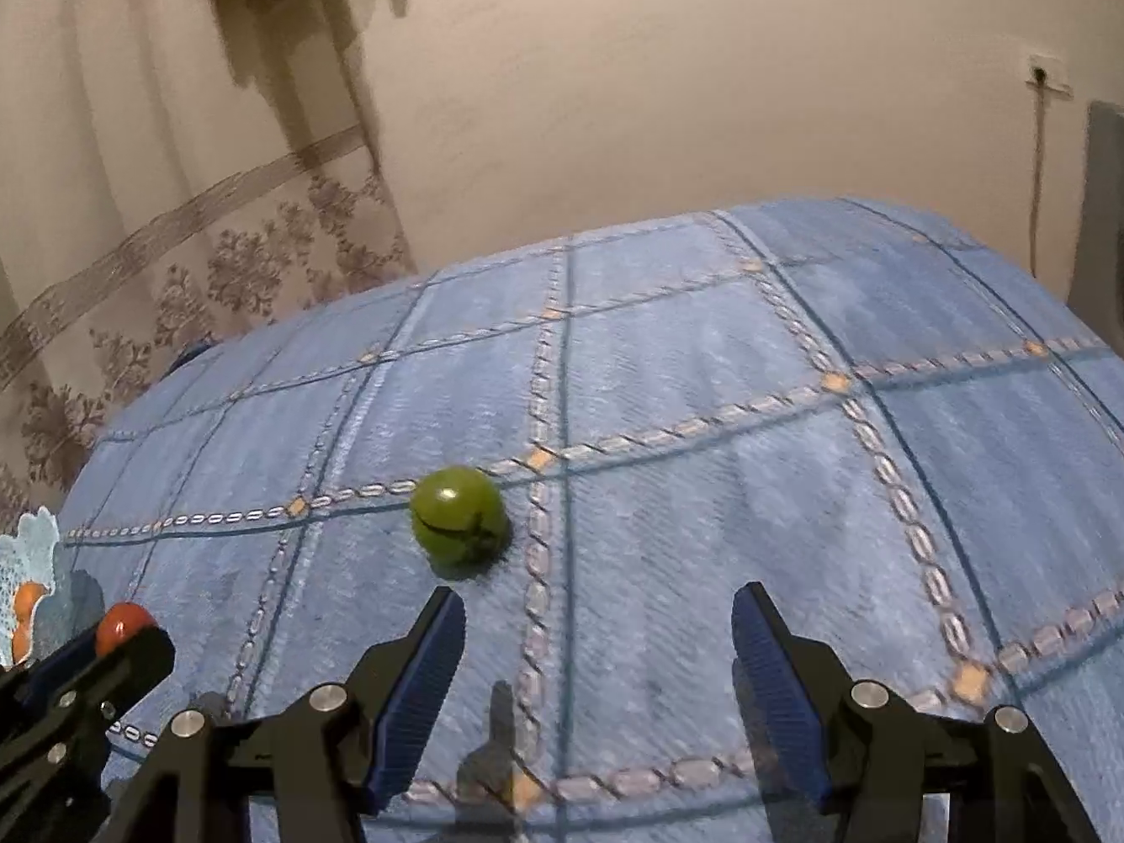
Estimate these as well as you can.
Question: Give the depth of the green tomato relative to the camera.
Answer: Around 6.4 inches.

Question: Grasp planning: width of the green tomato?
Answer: Just about 1.3 inches.

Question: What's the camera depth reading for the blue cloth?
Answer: That's 5.8 inches.

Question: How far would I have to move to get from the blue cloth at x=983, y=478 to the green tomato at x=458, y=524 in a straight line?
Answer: Somewhere around 7.2 inches.

